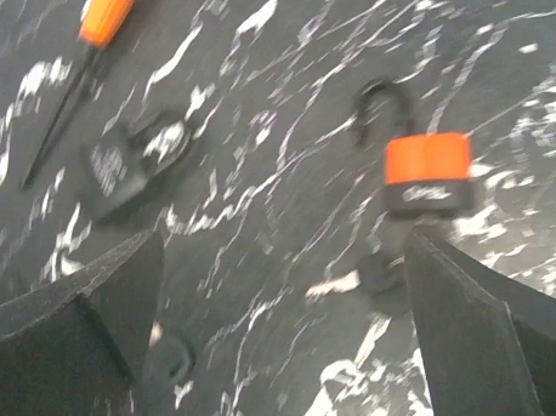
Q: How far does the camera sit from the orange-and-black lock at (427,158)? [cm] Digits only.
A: 27.2
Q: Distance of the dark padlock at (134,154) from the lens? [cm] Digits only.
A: 33.5
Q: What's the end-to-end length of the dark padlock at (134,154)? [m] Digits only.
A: 0.084
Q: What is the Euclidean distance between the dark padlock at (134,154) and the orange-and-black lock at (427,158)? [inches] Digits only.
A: 7.2
